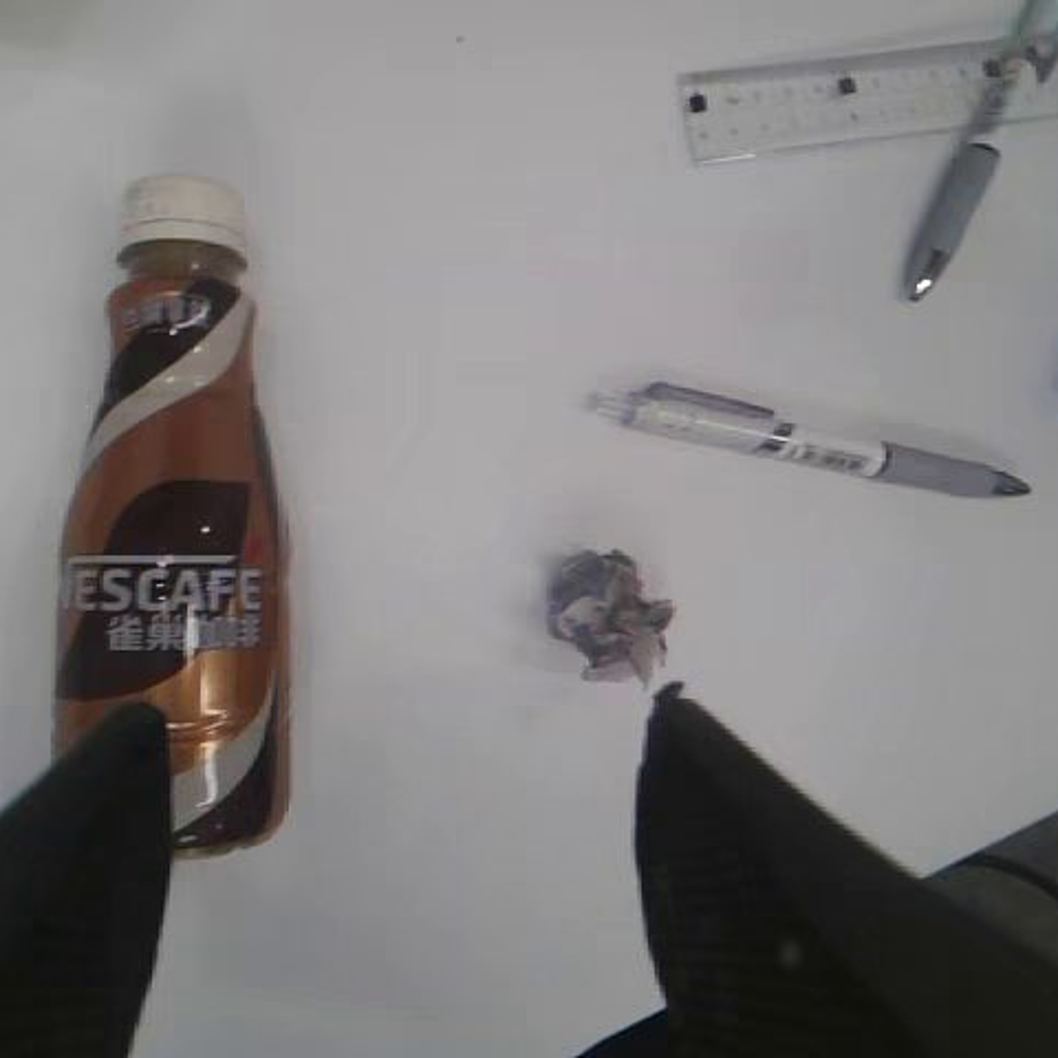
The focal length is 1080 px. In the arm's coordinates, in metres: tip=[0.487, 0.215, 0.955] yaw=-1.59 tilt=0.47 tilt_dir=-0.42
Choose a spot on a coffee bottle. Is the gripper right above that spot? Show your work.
Coffee bottle: at (177, 620)
Going straight down, the gripper lands at: (284, 658)
Offset right in the picture ≈ -0.025 m
Offset up in the picture ≈ 0.010 m
Picture right, in the arm's axes = (cos(yaw), sin(yaw)) = (cos(-1.59), sin(-1.59)) = (-0.019, -1.000)
Picture up, in the arm's axes = (-sin(yaw), cos(yaw)) = (1.000, -0.019)
Move = offset right · picture right + offset up · picture up = -0.025 · (-0.019, -1.000) + 0.010 · (1.000, -0.019) = (0.010, 0.025) m
New position = tip + move = (0.487, 0.215) + (0.010, 0.025) = (0.497, 0.240) m
Length of the move = √(0.010² + 0.025²) = 0.027 m
Lined up (within 0.02 m)? 0.027 ≥ 0.02, so no
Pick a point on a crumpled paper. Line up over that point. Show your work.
Crumpled paper: at (607, 616)
Going straight down, the gripper lands at: (284, 658)
Offset right in the picture ≈ 0.093 m
Offset up in the picture ≈ 0.008 m
Picture right, in the arm's axes = (cos(yaw), sin(yaw)) = (cos(-1.59), sin(-1.59)) = (-0.019, -1.000)
Picture up, in the arm's axes = (-sin(yaw), cos(yaw)) = (1.000, -0.019)
Move = offset right · picture right + offset up · picture up = 0.093 · (-0.019, -1.000) + 0.008 · (1.000, -0.019) = (0.006, -0.093) m
New position = tip + move = (0.487, 0.215) + (0.006, -0.093) = (0.493, 0.122) m
Length of the move = √(0.006² + (-0.093)²) = 0.093 m
Lined up before the move (within 0.02 m)? 0.093 ≥ 0.02, so no
